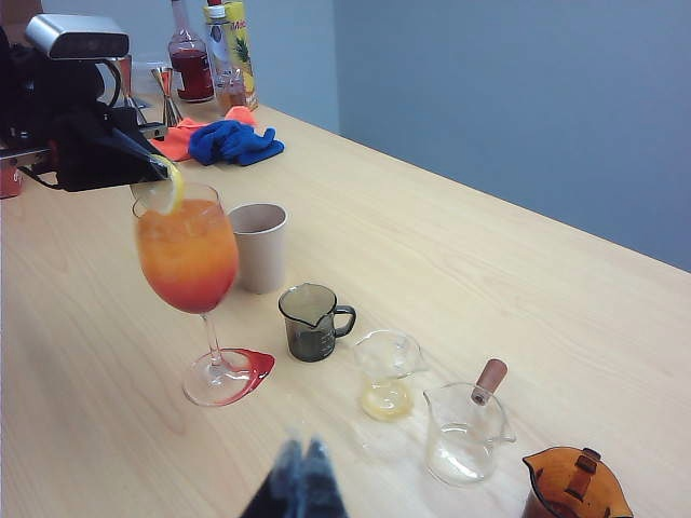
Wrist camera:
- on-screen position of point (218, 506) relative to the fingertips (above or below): below
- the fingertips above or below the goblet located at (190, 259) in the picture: below
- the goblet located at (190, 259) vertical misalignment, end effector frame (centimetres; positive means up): -11.9
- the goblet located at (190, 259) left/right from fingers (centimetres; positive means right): -12.1
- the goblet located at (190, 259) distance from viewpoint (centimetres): 38.1
